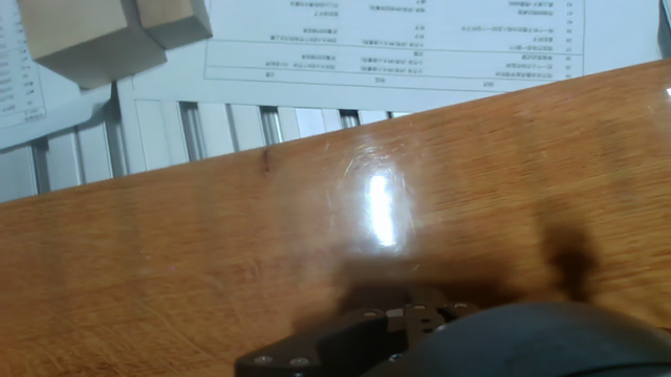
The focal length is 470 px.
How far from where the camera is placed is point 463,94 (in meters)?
0.27

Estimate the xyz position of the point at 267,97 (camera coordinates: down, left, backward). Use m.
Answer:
(-0.054, 0.043, -0.274)

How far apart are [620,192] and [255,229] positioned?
20.1 centimetres

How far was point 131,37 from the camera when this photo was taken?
247 mm

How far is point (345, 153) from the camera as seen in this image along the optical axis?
0.879 ft

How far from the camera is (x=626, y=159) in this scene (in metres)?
0.26

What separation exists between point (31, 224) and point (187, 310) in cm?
10.3

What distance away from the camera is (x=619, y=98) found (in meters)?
0.26

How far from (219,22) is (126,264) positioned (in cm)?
14.9

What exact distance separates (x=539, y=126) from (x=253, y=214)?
16.7cm

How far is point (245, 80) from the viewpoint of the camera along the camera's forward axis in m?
0.28

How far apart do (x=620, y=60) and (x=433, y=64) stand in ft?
0.34

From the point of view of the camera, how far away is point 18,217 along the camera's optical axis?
272 millimetres

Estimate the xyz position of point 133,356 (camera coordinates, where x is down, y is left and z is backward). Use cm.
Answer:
(9.1, 11.4, -26.1)

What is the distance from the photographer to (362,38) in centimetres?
27.4

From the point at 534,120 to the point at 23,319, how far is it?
30.6 centimetres

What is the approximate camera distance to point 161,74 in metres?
0.28

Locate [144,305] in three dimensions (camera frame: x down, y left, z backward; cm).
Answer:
(6.4, 11.0, -26.3)
